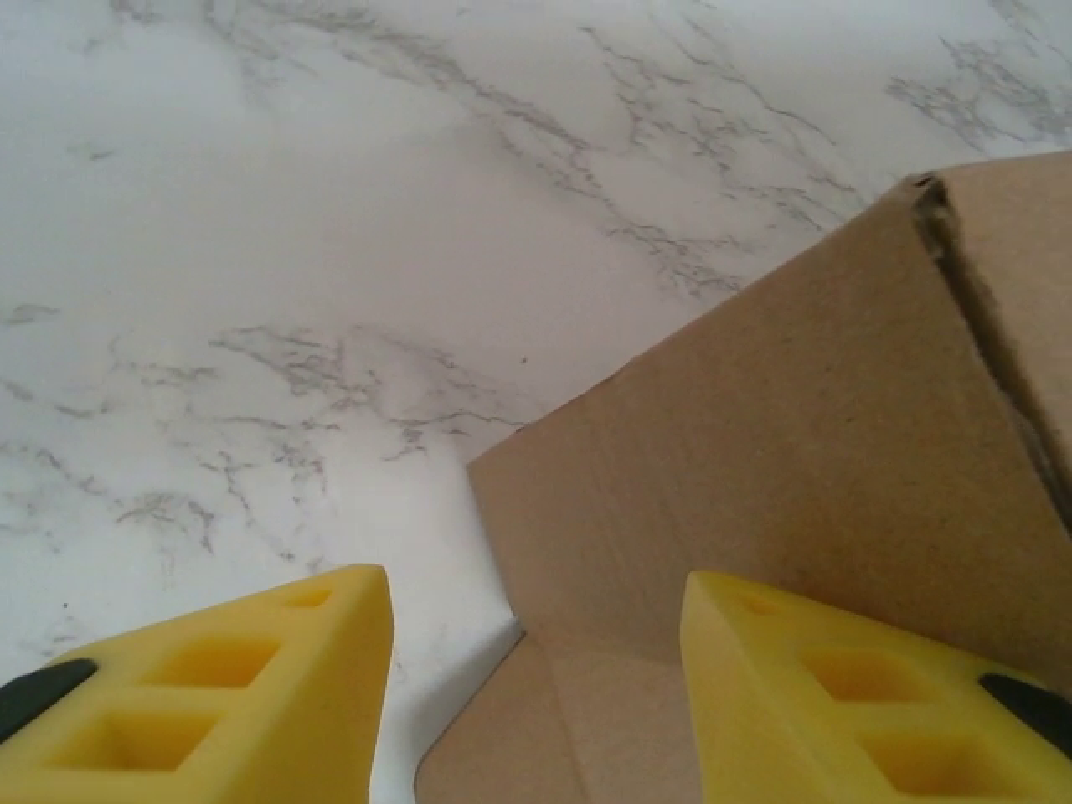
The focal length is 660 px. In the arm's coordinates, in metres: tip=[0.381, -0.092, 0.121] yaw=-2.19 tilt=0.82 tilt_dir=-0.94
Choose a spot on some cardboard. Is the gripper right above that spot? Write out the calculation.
Cardboard: at (846, 439)
Spot straight below the gripper: (423, 584)
Error right in the picture ≈ 0.028 m
Error up in the picture ≈ 0.020 m
Picture right, in the arm's axes = (cos(yaw), sin(yaw)) = (cos(-2.19), sin(-2.19)) = (-0.580, -0.814)
Picture up, in the arm's axes = (-sin(yaw), cos(yaw)) = (0.814, -0.580)
Move = error right · picture right + error up · picture up = 0.028 · (-0.580, -0.814) + 0.020 · (0.814, -0.580) = (0.000, -0.034) m
Target = tip + move = (0.381, -0.092) + (0.000, -0.034) = (0.381, -0.126) m
Distance to move = √(0.000² + (-0.034)²) = 0.034 m
Lined up (within 0.02 m)? 0.034 ≥ 0.02, so no
